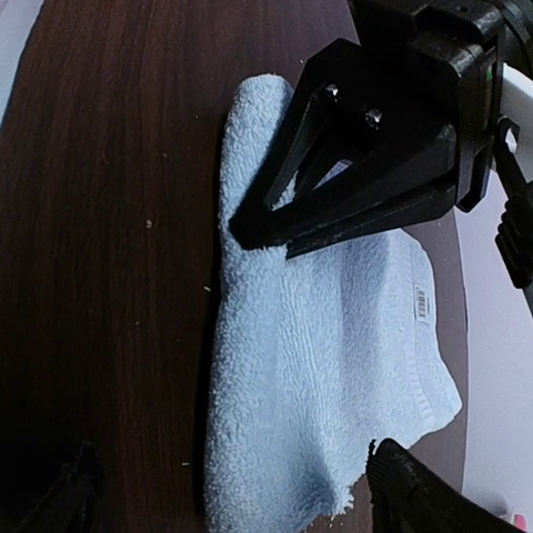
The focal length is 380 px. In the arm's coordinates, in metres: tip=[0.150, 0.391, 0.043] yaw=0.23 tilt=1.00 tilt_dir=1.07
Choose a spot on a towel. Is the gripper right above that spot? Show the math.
Towel: pixel (328, 363)
Going straight down, the gripper lands at: (164, 447)
Offset right in the picture ≈ 0.080 m
Offset up in the picture ≈ 0.027 m
Picture right, in the arm's axes = (cos(yaw), sin(yaw)) = (cos(0.23), sin(0.23)) = (0.974, 0.228)
Picture up, in the arm's axes = (-sin(yaw), cos(yaw)) = (-0.228, 0.974)
Move = offset right × picture right + offset up × picture up = 0.080 × (0.974, 0.228) + 0.027 × (-0.228, 0.974) = (0.072, 0.045) m
New position = tip + move = (0.150, 0.391) + (0.072, 0.045) = (0.222, 0.436) m
Distance to move = √(0.072² + 0.045²) = 0.085 m
Lined up (within 0.02 m)? 0.085 ≥ 0.02, so no
